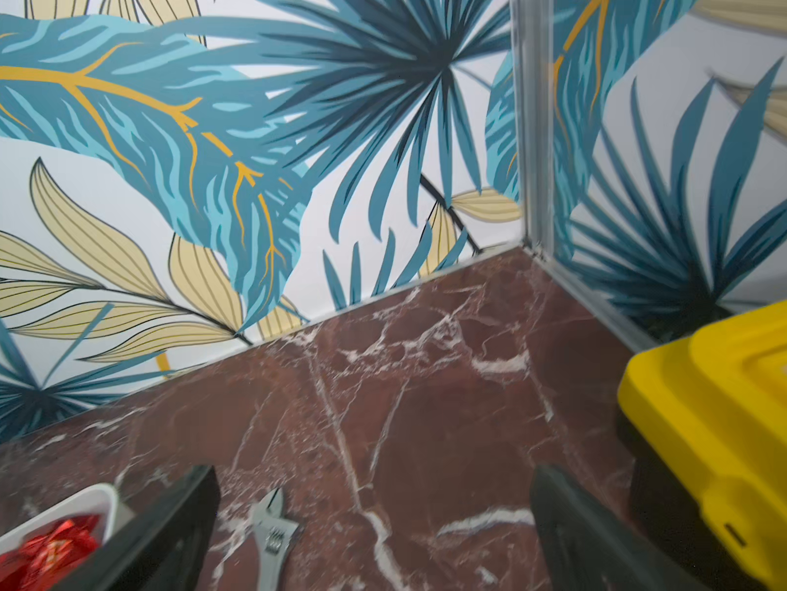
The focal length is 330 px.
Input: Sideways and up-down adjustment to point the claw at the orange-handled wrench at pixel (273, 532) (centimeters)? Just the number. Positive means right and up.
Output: -9.6, -25.0
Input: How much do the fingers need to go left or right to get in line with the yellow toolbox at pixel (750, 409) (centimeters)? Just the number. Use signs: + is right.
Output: 15.9
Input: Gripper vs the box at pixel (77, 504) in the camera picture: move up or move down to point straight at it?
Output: down
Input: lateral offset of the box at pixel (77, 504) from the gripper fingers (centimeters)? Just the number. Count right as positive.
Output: -32.0
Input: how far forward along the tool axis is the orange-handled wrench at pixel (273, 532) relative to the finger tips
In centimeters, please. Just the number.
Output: 12.6
